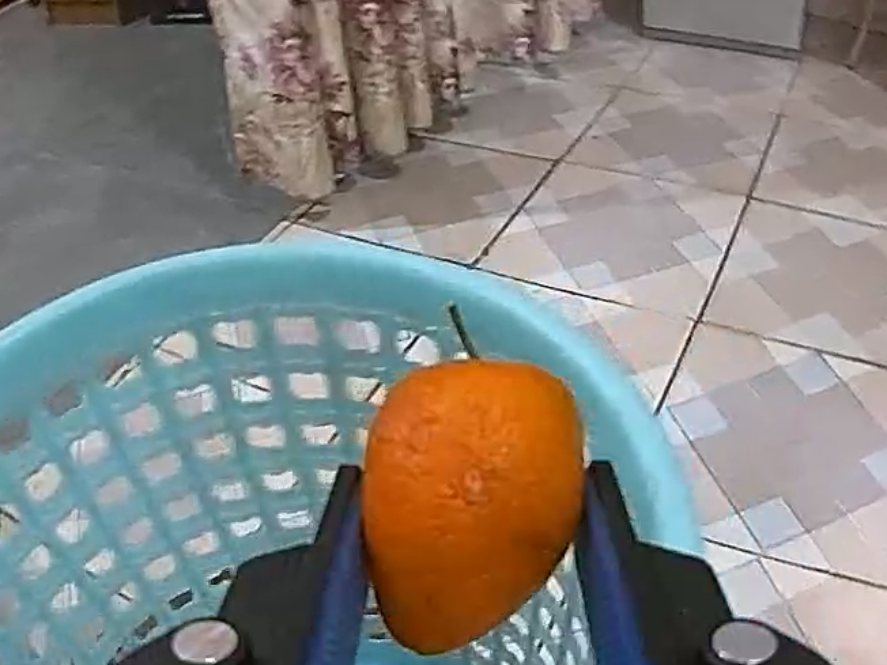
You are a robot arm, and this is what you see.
**Question:** What's the depth to the teal basket at [76, 488] in cm? Roughly is fine. Leave out the unit.
**Answer:** 28

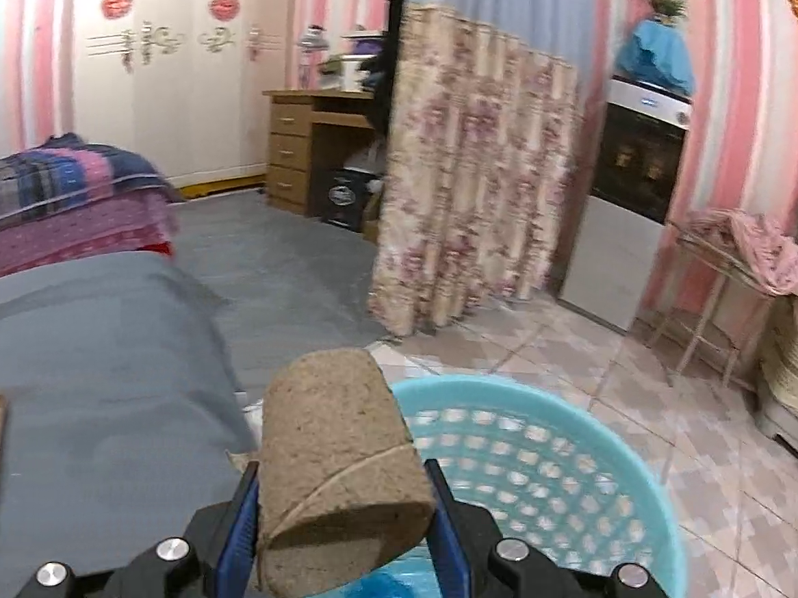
**Question:** What's the depth to the wide brown cardboard tube at [344, 486] in cm? Roughly is fine. Leave out the unit.
**Answer:** 9

